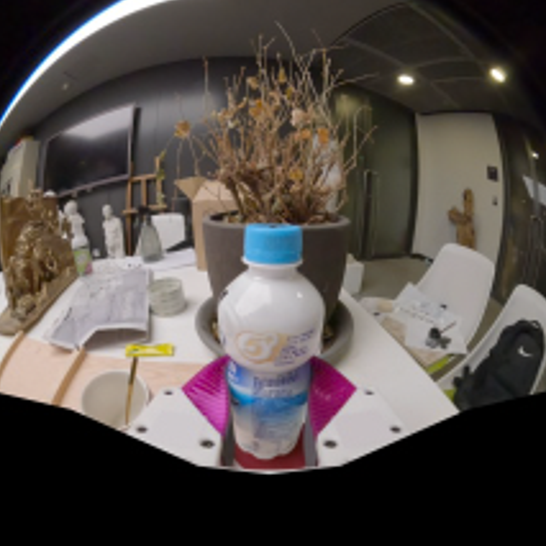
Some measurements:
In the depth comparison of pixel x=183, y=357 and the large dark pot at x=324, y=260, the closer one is the large dark pot at x=324, y=260.
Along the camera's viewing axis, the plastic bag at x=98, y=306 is 0.411 meters out.
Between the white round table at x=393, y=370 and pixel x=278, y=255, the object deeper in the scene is the white round table at x=393, y=370.
